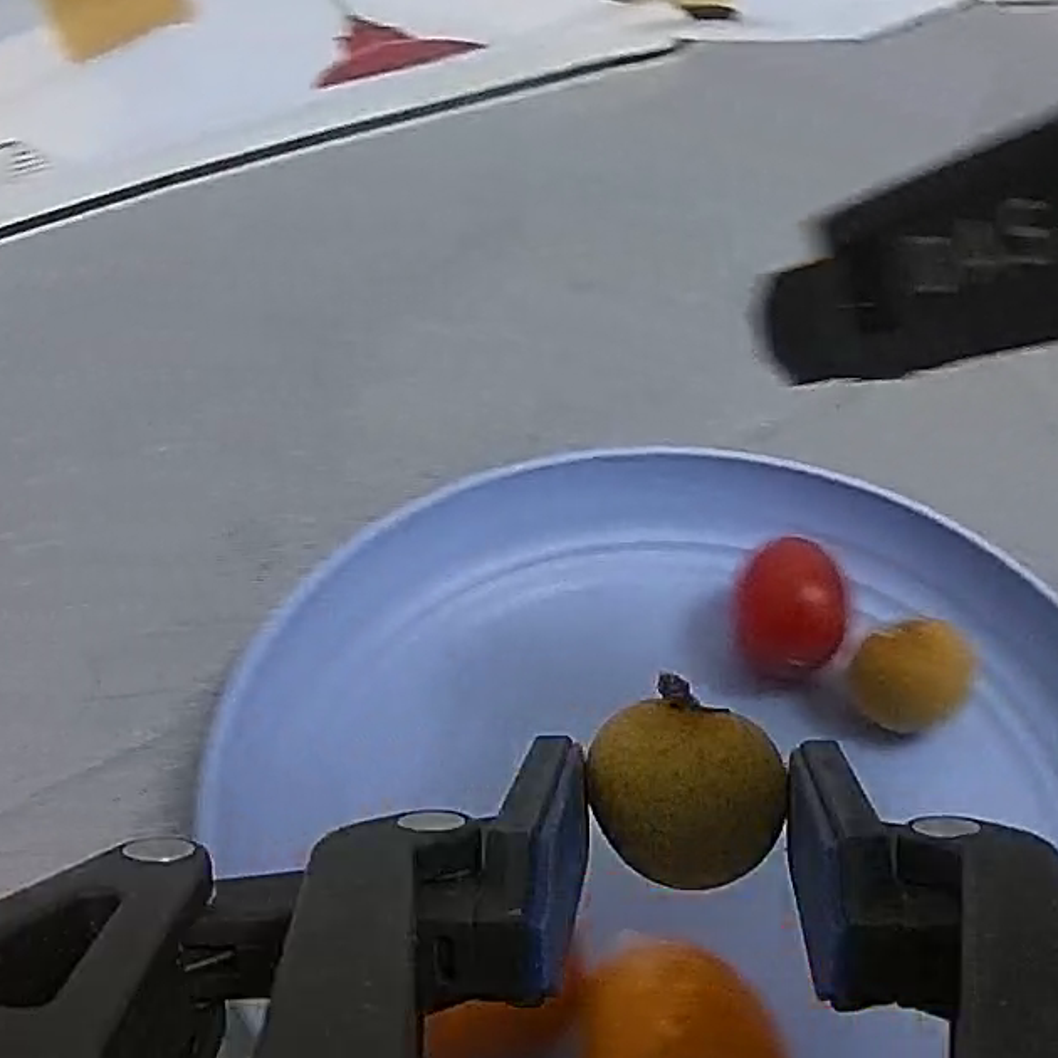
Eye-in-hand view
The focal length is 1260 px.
An instruction says 'move ___ from the round yellow-brown fruit at pixel (687, 773) to reach the small yellow fruit at pixel (909, 672)' in the camera's view. Which word would make it wrong, left or right? -> Left.
If someone denied that the round yellow-brown fruit at pixel (687, 773) is nearer the camera than the red cherry tomato at pixel (791, 605), would they be wrong or right? -> Wrong.
Towing the red cherry tomato at pixel (791, 605) and the round yellow-brown fruit at pixel (687, 773) away from the lens together, is the round yellow-brown fruit at pixel (687, 773) the trailing one? -> Yes.
If the goal is to get the small yellow fruit at pixel (909, 672) nearer the photo's vertical midline, should I tap its left or right side? -> Right.
From the point of view of a person staring straight into this camera, is the red cherry tomato at pixel (791, 605) toward their left or right? -> Left.
